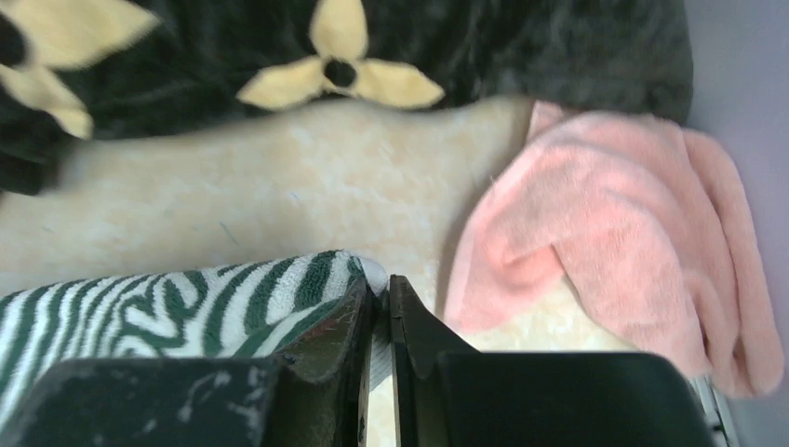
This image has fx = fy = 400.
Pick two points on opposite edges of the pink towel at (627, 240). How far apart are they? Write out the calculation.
Physical span ≈ 25.9 cm
Opposite edges: (479, 204), (764, 274)
Span in the image = sqrt((764 - 479)^2 + (274 - 204)^2) = 293 px
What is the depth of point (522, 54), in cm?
30.3
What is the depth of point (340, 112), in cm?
37.9
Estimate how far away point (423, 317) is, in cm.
10.0
